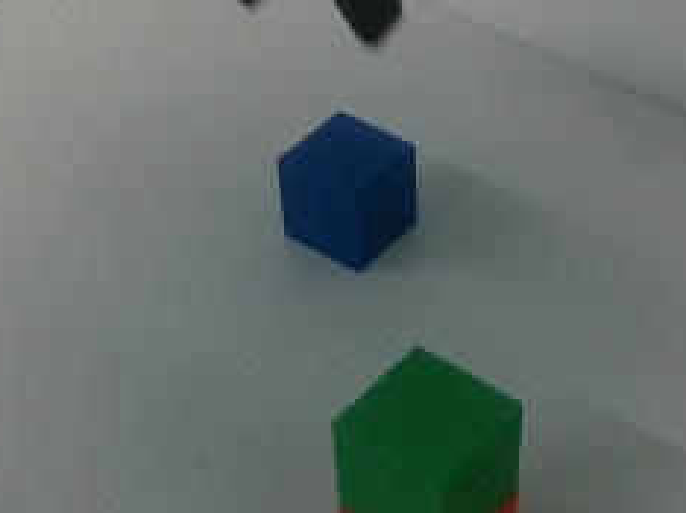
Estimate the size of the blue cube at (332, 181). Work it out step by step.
True span ≈ 7.6 cm
Endpoints: (281, 156), (412, 221)
Apparent span = √((412 - 281)² + (221 - 156)²) = 146 px
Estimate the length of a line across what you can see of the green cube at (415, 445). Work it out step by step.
True span ≈ 6.9 cm
Endpoints: (352, 405), (503, 501)
Apparent span = √((503 - 352)² + (501 - 405)²) = 179 px
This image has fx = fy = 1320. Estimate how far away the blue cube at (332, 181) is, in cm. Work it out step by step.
Distance = focal length × true span / apparent span = 1320 × 7.6 / 146 = 68.7 cm
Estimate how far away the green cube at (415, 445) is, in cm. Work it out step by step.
Distance = focal length × true span / apparent span = 1320 × 6.9 / 179 = 50.9 cm
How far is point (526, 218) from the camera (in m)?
0.701
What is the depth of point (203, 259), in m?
0.681
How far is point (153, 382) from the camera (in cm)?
62.2
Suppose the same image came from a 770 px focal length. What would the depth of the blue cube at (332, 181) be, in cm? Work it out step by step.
Distance = focal length × true span / apparent span = 770 × 7.6 / 146 = 40.1 cm
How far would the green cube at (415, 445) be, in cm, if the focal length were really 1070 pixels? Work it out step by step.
Distance = focal length × true span / apparent span = 1070 × 6.9 / 179 = 41.2 cm
